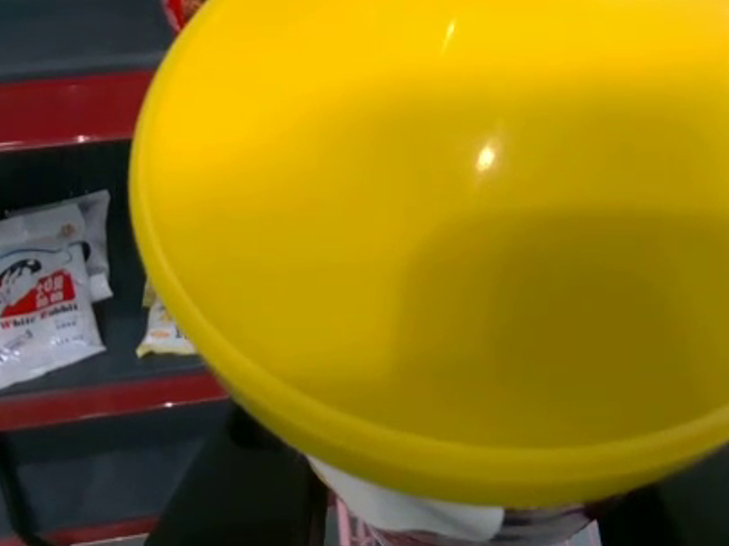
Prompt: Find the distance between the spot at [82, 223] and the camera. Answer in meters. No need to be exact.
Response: Roughly 0.78m.

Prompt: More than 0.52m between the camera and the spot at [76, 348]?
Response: Yes.

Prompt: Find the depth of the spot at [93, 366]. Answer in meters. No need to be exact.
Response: Roughly 0.72m.

